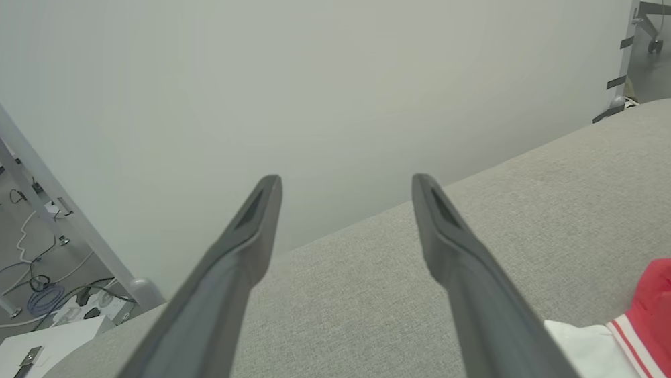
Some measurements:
1. Which is nearer in depth, the spot at pixel (29, 235) or the spot at pixel (226, 262)? Tell me briefly.
The closer one is the spot at pixel (226, 262).
2. Which is nearer in depth, the spot at pixel (624, 305) or the spot at pixel (183, 166)? Tell me briefly.
The closer one is the spot at pixel (624, 305).
3. Which is nearer in depth, the spot at pixel (467, 119) or the spot at pixel (435, 318)? Tell me briefly.
The closer one is the spot at pixel (435, 318).
4. What depth does the camera see the spot at pixel (647, 321) at, in cm? No need to be exact. Tell me briefly.
About 25 centimetres.
